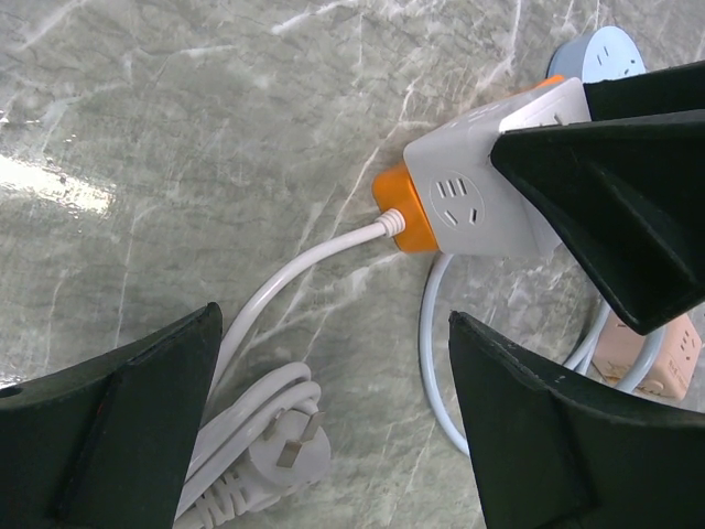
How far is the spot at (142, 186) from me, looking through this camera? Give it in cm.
In camera coordinates, the spot at (142, 186) has a depth of 17.7 cm.
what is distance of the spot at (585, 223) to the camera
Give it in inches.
From the lens, the spot at (585, 223) is about 5.6 in away.
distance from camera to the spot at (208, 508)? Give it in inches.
Seen from the camera, the spot at (208, 508) lies at a depth of 6.5 in.
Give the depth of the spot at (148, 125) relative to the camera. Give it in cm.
The distance from the camera to the spot at (148, 125) is 17.8 cm.
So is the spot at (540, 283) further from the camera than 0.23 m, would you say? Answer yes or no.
yes
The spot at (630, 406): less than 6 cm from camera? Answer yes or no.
no
